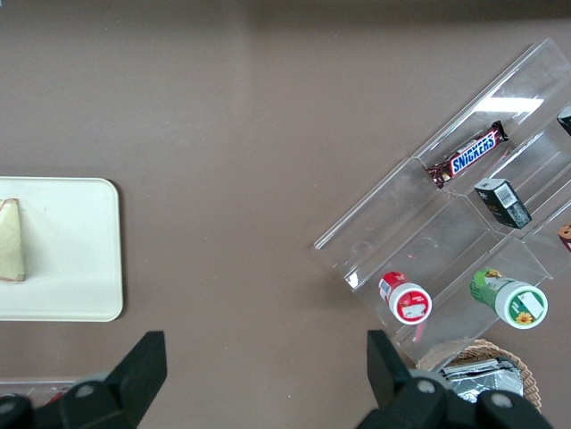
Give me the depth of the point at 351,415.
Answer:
approx. 664 mm
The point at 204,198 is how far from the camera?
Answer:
approx. 615 mm
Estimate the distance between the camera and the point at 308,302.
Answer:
approx. 631 mm
